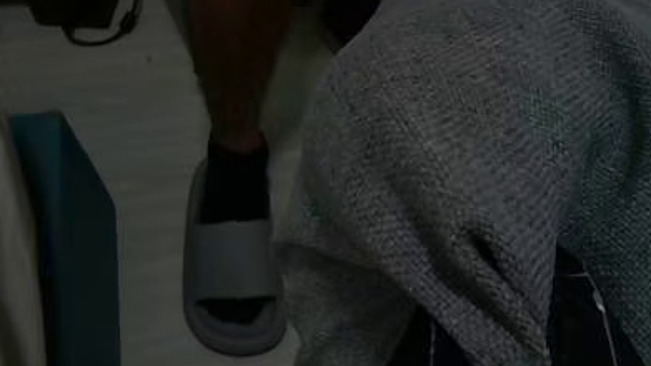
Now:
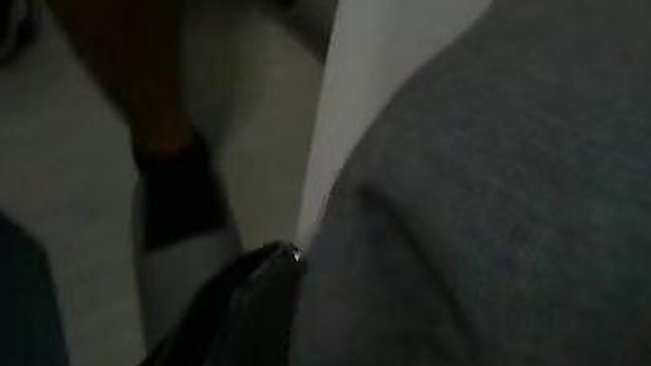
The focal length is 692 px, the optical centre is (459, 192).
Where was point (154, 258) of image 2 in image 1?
[201, 230]
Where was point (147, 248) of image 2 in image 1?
[200, 221]
